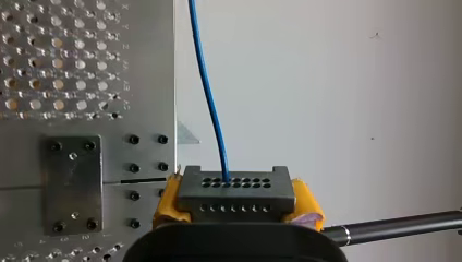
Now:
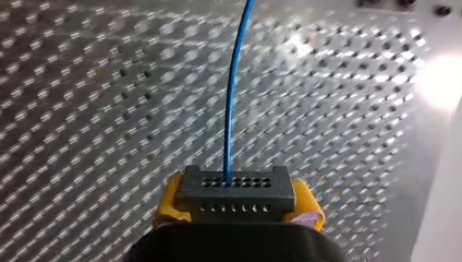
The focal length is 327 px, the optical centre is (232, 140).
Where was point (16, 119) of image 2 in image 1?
out of view
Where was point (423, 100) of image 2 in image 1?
out of view
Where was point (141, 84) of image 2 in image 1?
out of view
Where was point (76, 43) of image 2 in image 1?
out of view
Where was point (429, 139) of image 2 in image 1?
out of view
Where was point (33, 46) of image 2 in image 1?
out of view
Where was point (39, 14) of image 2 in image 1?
out of view
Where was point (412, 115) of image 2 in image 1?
out of view
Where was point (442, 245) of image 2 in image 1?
out of view
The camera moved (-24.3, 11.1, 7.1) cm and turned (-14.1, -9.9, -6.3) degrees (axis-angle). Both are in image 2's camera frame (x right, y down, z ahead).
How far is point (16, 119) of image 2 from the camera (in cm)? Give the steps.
In image 1: out of view, so can't triangulate
Depth ≈ 28.0 cm
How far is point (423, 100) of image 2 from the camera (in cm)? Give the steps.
In image 1: out of view, so can't triangulate
Depth ≈ 33.2 cm
